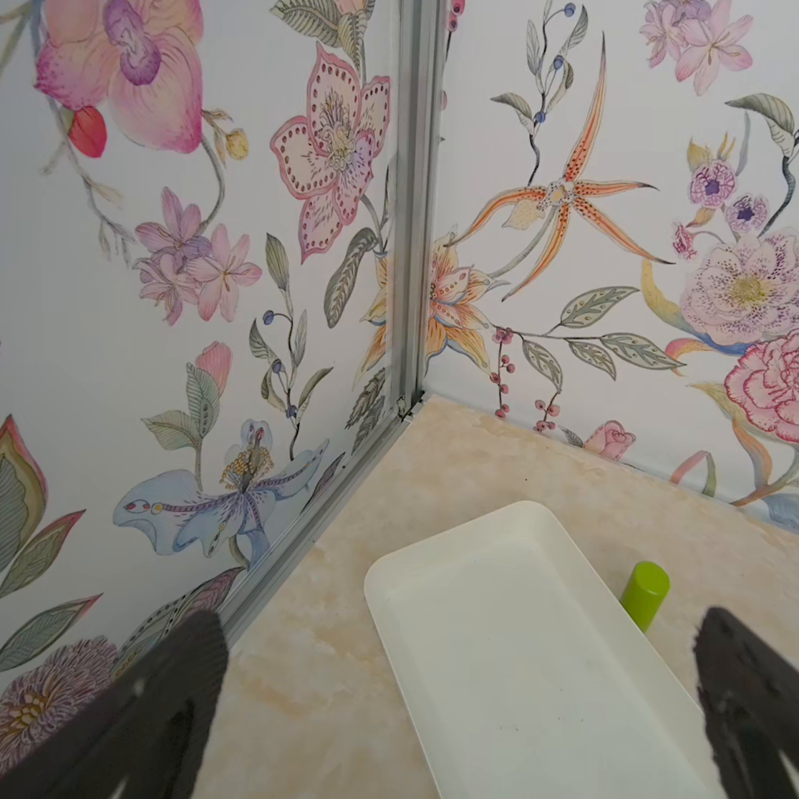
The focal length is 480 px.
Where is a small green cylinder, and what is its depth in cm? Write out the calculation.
Position in the image: (648, 585)
Edge pixels: (632, 618), (658, 565)
Span in pixels = sqrt((658 - 632)^2 + (618 - 565)^2) = 59 px
Physical span ≈ 4.7 cm
Distance from the camera = focal length * physical span / span in pixels = 480 * 4.7 / 59 = 38.2 cm
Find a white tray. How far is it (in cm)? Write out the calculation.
Position in the image: (552, 710)
Edge pixels: (416, 729), (648, 642)
Span in pixels = sqrt((648 - 416)^2 + (729 - 642)^2) = 248 px
Physical span ≈ 18.6 cm
Distance from the camera = focal length * physical span / span in pixels = 480 * 18.6 / 248 = 36.0 cm
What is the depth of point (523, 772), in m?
0.333
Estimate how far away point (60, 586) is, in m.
0.296
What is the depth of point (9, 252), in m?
0.223
